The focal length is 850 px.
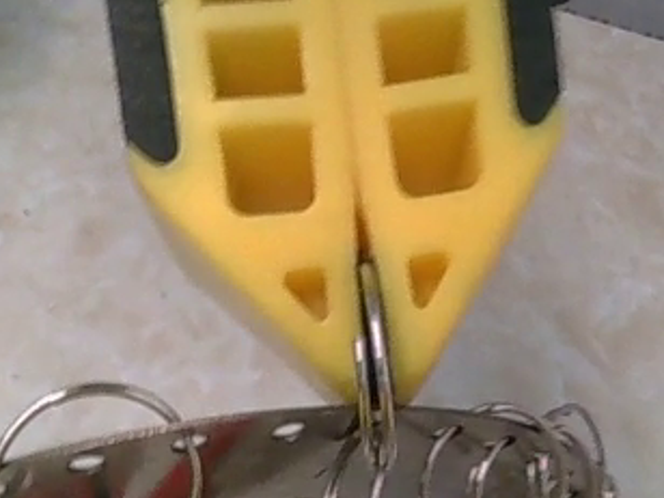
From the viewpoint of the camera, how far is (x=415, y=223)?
9.7 cm

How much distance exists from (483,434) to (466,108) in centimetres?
4.5

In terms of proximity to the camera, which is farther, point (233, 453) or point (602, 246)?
point (602, 246)

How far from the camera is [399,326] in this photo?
98mm

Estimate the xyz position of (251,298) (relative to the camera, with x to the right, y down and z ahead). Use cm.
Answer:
(-0.9, 0.6, 9.7)

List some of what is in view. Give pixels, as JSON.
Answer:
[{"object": "keyring", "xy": [190, 458]}]

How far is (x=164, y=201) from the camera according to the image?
9.6 cm

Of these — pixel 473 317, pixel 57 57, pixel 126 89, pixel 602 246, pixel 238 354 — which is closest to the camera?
pixel 126 89

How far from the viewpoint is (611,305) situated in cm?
47.6

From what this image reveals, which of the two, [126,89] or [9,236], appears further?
[9,236]

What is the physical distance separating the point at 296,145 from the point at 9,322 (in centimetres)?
29.1

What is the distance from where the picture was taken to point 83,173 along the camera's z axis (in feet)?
1.383

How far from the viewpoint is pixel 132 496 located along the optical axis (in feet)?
0.342

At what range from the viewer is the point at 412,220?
0.097 m

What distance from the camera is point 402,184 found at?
0.107 m

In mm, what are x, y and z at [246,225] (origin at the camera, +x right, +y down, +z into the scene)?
(-10, -3, 97)

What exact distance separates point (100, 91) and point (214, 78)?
1.264 feet
